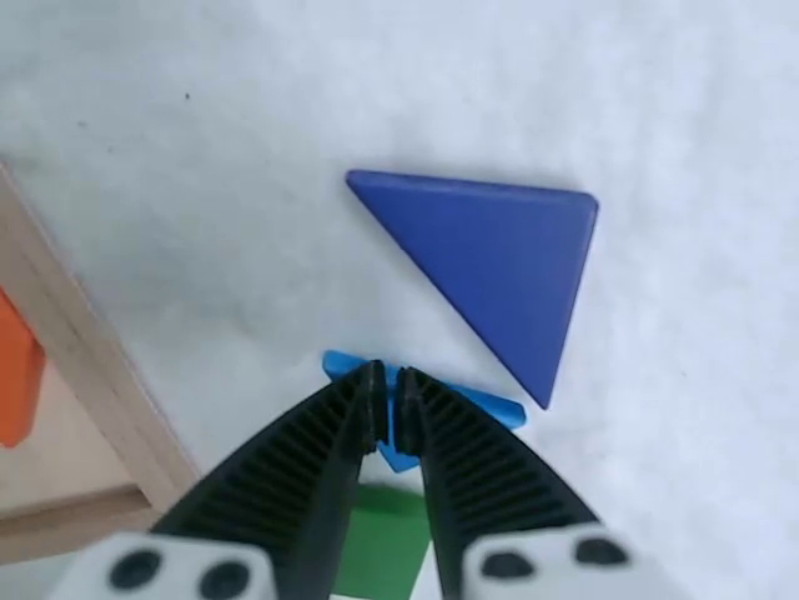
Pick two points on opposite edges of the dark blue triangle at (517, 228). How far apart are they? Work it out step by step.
Actual size ≈ 2.9 cm
Edges: (443, 294), (562, 190)
Apparent size = sqrt((562 - 443)^2 + (294 - 190)^2) = 158 px
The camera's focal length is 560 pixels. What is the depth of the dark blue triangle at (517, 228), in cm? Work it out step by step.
Distance = focal length * actual size / apparent size = 560 * 2.9 / 158 = 10.3 cm
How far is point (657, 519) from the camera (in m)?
0.144
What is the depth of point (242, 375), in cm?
13.0
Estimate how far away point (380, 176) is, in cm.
10.2
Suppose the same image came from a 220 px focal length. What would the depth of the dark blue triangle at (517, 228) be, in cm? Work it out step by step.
Distance = focal length * actual size / apparent size = 220 * 2.9 / 158 = 4.0 cm
